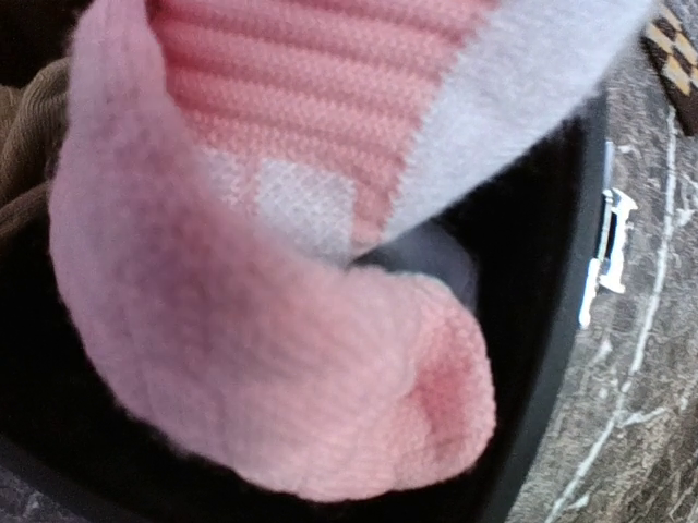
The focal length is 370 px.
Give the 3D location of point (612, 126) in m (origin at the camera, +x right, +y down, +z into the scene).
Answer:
(0.129, -0.065, 0.137)

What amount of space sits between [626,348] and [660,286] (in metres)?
0.038

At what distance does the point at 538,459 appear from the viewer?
118 mm

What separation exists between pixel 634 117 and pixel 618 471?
17.4cm

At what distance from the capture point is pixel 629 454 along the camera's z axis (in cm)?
12.3

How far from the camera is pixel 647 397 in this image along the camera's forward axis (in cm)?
12.7

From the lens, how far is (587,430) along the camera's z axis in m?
0.122

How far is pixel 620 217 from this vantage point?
132 mm

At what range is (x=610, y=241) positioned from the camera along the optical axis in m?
0.130

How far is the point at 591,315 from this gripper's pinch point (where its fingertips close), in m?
0.109

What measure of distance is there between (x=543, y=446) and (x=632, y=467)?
0.068 m

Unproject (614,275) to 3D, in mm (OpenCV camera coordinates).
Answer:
(116, 5, 129)

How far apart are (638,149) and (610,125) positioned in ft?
0.071

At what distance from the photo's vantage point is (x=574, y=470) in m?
0.120

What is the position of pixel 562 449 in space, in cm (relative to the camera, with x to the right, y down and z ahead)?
(9.0, 7.5, 12.0)

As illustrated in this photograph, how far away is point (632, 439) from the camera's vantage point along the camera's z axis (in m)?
0.124

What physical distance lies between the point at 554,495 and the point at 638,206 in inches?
5.27

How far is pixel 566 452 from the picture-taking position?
0.393 feet

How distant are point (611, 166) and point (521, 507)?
15.1cm
